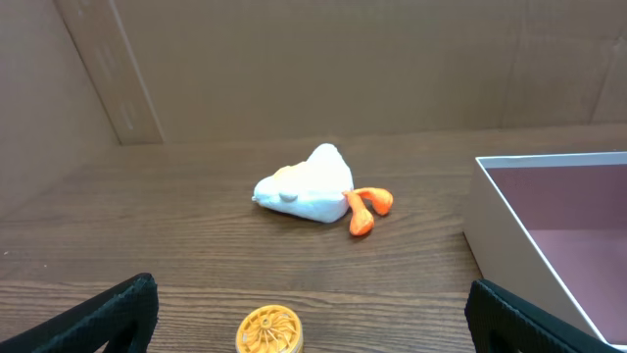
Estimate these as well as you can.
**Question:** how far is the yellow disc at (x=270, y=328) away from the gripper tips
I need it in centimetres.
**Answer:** My estimate: 17.5cm.

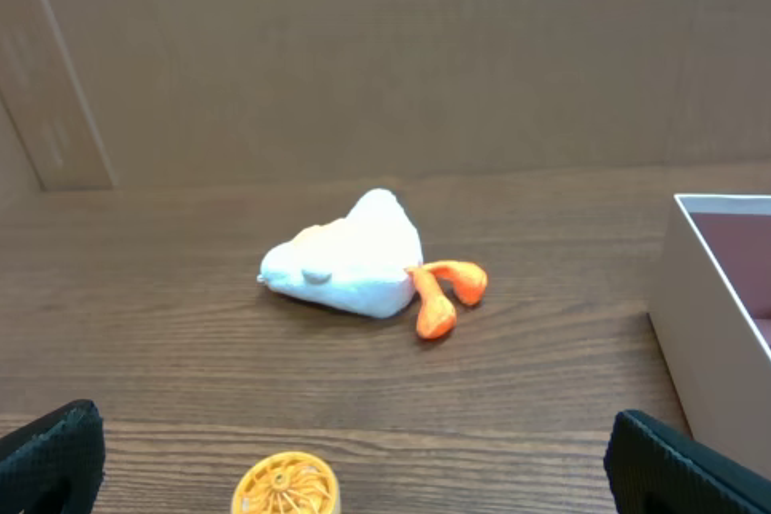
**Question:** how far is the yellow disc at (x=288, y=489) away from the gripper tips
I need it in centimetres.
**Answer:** My estimate: 17.5cm.

